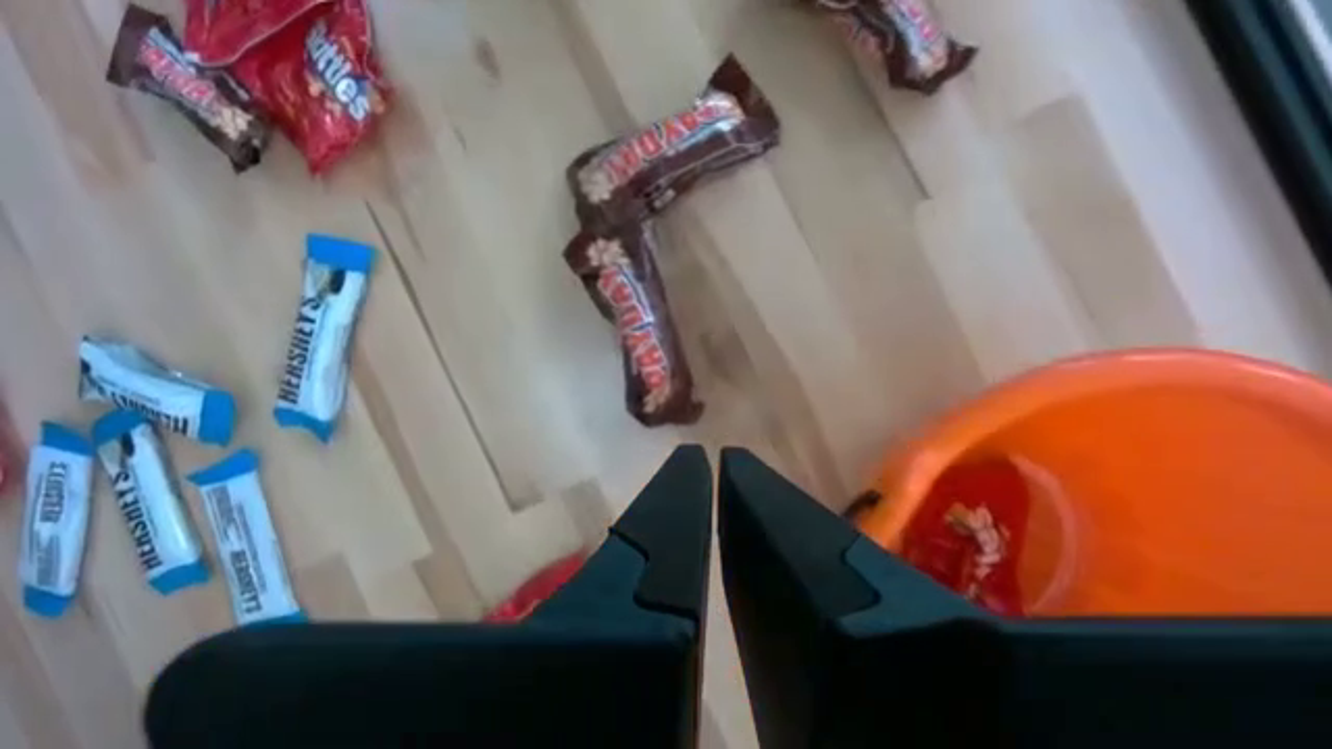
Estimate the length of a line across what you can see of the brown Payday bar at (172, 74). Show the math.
True size: about 8.9 cm
Edge pixels: (117, 35), (267, 141)
Apparent size = sqrt((267 - 117)^2 + (141 - 35)^2) = 184 px
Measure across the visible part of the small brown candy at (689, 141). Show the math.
True size: about 9.3 cm
Edge pixels: (579, 215), (763, 93)
Apparent size = sqrt((763 - 579)^2 + (215 - 93)^2) = 221 px
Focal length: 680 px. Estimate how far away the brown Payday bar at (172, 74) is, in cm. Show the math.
Depth = focal length * true size / apparent size = 680 * 8.9 / 184 = 32.9 cm
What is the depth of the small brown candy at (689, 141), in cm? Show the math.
Depth = focal length * true size / apparent size = 680 * 9.3 / 221 = 28.6 cm
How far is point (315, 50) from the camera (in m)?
0.307
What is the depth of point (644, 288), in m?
0.278
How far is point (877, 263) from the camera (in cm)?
29.8
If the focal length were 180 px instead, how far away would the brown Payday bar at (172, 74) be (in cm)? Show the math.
Depth = focal length * true size / apparent size = 180 * 8.9 / 184 = 8.7 cm
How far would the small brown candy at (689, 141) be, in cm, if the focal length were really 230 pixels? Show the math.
Depth = focal length * true size / apparent size = 230 * 9.3 / 221 = 9.7 cm
